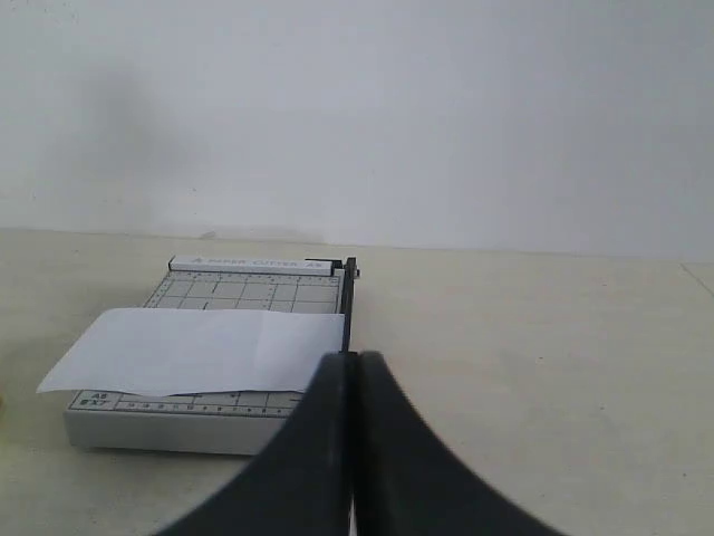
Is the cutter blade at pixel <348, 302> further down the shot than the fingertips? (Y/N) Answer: N
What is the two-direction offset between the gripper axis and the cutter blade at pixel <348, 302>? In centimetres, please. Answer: 0.1 centimetres to the right and 15.1 centimetres down
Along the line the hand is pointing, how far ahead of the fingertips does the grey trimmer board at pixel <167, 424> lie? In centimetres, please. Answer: 21.0 centimetres
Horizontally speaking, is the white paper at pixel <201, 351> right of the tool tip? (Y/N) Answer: N
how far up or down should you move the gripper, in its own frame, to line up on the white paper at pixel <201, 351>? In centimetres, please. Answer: 15.5 centimetres down
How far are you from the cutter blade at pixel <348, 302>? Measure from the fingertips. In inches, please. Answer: 15.2 inches
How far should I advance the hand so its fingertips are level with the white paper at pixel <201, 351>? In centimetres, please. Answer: 27.8 centimetres
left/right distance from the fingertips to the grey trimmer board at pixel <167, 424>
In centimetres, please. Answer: 12.1 centimetres to the left
